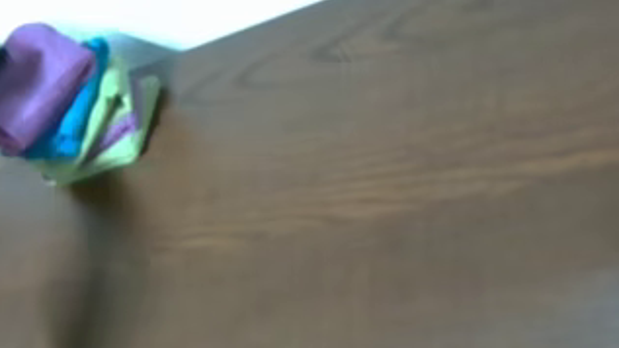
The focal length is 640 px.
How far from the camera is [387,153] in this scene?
612 mm

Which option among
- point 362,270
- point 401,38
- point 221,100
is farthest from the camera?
point 221,100

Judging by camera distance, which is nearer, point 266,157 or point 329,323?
point 329,323

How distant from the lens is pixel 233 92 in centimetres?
81.2

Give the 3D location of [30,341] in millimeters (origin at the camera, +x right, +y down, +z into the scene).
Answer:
(-308, 188, 738)

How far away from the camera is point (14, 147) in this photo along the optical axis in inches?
31.97

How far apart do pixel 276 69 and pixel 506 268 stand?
42.3cm

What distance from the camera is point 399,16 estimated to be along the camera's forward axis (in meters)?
0.726

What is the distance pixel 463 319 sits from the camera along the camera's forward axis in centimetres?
46.8

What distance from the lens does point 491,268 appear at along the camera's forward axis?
0.481m

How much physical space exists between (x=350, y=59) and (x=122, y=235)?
0.331 m

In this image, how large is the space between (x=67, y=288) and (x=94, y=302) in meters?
0.059

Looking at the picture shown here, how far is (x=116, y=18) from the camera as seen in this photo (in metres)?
0.971

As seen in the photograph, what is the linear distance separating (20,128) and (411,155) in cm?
47.3

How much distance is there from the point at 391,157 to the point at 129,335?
319 mm

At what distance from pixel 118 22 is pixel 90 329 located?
1.552 feet

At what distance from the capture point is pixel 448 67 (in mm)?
637

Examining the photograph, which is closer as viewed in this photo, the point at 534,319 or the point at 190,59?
the point at 534,319

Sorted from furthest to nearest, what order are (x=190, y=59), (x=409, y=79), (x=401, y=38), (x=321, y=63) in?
(x=190, y=59), (x=321, y=63), (x=401, y=38), (x=409, y=79)

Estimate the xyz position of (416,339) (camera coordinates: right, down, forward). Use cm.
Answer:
(8.4, 12.9, 48.1)

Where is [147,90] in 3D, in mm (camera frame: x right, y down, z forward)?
(-208, -107, 879)

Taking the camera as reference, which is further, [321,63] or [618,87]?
[321,63]

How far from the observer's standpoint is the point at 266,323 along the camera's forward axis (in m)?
0.571
